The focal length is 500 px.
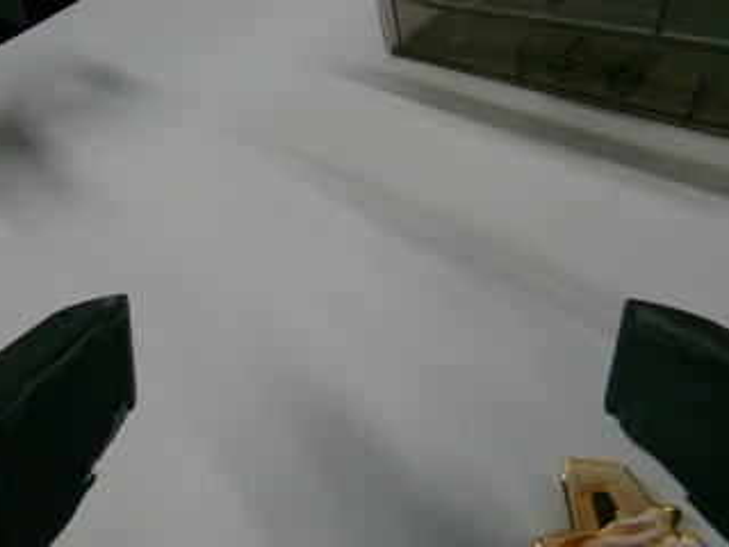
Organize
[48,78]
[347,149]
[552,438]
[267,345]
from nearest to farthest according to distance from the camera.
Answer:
[552,438]
[267,345]
[347,149]
[48,78]

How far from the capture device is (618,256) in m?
0.179

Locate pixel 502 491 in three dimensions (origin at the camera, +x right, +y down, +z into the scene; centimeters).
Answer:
(3.8, 6.0, 14.1)

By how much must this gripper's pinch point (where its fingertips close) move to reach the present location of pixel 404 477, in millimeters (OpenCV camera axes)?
(13, 54, 34)

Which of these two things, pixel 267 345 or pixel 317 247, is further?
pixel 317 247

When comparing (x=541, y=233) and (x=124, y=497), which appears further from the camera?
(x=541, y=233)

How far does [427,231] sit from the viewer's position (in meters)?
0.202

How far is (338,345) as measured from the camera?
17.8 centimetres

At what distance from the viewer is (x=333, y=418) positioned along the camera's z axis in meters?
0.162

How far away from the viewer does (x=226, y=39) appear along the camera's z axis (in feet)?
1.149

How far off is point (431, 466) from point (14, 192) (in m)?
0.296

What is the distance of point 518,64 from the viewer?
23.7 centimetres

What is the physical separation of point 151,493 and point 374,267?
11.3 cm

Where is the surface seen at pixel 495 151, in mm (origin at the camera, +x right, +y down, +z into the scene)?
(57, -53, 222)

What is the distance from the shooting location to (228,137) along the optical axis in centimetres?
27.2

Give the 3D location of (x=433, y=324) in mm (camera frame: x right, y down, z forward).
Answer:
(24, 18, 176)

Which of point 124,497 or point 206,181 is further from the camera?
point 206,181

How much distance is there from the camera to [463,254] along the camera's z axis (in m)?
0.192

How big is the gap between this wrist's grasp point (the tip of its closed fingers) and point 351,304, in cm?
7.6

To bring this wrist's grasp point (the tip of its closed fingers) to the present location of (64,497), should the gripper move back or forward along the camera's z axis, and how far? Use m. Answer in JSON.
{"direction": "back", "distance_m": 0.050}

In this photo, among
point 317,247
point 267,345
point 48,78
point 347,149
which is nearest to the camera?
point 267,345

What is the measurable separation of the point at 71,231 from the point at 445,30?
220 mm

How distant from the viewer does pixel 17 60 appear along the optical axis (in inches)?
16.97

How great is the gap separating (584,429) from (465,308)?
0.052m

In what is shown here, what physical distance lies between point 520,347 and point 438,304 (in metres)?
0.031

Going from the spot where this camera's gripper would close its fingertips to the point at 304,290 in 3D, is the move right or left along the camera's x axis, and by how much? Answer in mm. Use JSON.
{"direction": "left", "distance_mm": 22}

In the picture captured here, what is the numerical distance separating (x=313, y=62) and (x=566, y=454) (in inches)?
10.03
